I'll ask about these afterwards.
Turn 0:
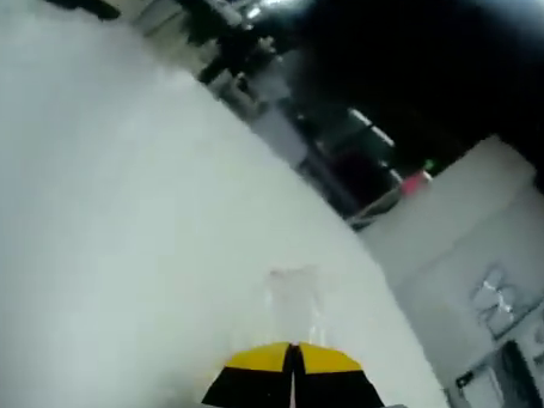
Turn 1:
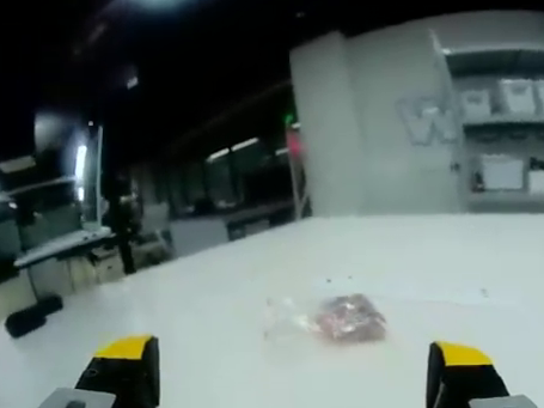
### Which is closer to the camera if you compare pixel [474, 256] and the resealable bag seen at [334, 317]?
the resealable bag seen at [334, 317]

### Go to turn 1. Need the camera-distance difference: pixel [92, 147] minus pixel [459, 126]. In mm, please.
-1276 mm

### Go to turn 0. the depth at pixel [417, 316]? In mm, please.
2425 mm

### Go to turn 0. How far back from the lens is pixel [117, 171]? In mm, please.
148 mm

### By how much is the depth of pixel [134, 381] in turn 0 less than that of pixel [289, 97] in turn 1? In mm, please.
3551 mm

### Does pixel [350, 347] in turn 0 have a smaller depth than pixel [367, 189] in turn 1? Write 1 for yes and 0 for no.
1

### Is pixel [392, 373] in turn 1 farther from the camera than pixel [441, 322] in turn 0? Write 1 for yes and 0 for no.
0

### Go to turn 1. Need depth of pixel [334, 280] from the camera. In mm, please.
399 mm

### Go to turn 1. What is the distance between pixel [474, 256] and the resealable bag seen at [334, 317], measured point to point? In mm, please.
316 mm

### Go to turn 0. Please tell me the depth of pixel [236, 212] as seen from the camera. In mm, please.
255 mm

